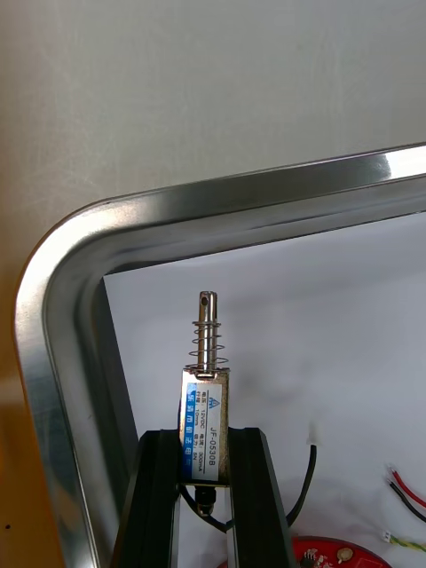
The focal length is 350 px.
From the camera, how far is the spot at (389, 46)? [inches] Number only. 6.0
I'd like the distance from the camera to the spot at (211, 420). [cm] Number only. 9.7
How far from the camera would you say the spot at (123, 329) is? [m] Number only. 0.139
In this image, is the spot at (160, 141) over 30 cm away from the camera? No.
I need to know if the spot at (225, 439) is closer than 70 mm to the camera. No.
